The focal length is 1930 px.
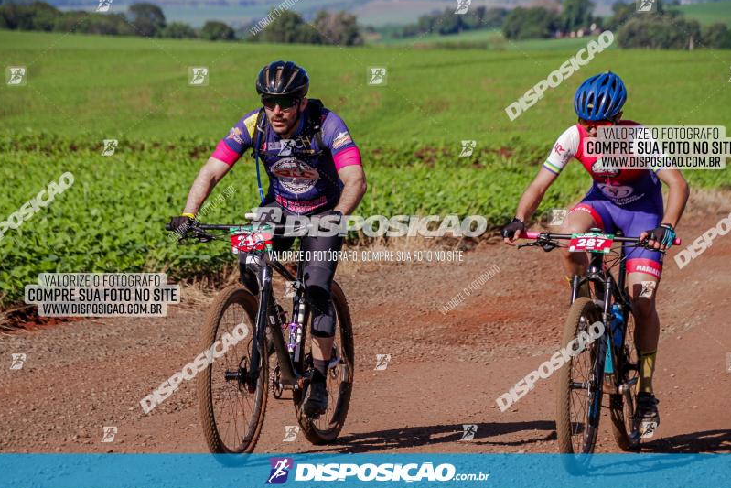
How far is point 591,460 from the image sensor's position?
1284 cm

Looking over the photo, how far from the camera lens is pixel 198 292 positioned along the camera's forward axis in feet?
74.1

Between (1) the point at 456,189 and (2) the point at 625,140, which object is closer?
(2) the point at 625,140

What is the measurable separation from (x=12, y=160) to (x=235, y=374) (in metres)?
31.3

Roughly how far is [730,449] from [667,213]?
194 centimetres

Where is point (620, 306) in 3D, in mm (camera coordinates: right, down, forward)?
(1746, 426, 13170)

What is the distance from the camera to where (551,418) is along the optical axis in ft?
49.4

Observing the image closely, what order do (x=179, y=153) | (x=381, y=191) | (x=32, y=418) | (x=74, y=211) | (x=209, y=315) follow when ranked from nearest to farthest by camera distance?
1. (x=209, y=315)
2. (x=32, y=418)
3. (x=74, y=211)
4. (x=381, y=191)
5. (x=179, y=153)

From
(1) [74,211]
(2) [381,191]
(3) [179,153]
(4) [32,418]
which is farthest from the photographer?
(3) [179,153]

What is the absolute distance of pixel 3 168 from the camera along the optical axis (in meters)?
39.0

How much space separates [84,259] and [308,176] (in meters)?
8.91

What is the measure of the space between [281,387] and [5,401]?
346cm

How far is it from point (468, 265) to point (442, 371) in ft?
25.8

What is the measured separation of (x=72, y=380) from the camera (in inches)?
659

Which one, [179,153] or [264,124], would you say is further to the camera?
[179,153]

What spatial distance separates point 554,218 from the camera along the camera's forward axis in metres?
30.5

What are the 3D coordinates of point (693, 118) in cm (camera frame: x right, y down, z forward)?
(1287, -491, 7542)

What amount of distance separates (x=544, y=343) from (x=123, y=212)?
26.3 ft

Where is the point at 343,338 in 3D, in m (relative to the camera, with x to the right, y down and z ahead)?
(-0.17, 0.71, 14.58)

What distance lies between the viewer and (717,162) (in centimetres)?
4660

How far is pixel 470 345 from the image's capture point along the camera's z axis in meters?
19.7

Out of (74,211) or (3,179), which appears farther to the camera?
(3,179)

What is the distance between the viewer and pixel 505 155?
56.2m
